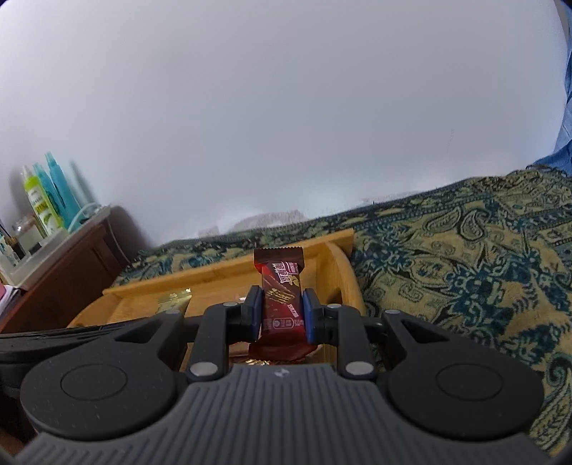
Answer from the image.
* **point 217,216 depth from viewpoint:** 0.496 m
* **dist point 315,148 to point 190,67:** 0.246 m
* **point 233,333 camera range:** 0.094 m
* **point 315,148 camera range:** 0.399 m
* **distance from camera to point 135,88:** 0.386 m
